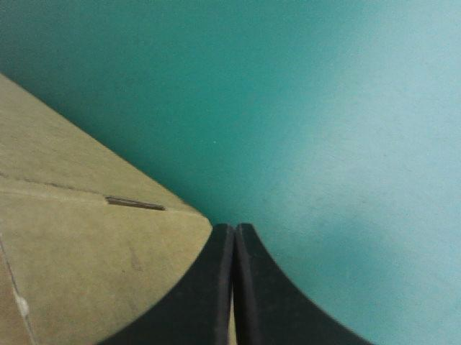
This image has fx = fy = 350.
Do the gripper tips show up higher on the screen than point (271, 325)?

Yes.

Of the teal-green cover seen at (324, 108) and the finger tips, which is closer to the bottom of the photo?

The finger tips are closer to the bottom edge than the teal-green cover seen at (324, 108).

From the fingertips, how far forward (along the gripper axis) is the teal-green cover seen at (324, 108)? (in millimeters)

Roughly 188 millimeters.

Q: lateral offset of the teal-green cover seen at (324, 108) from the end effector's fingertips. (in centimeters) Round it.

Roughly 8 centimeters right for the teal-green cover seen at (324, 108).

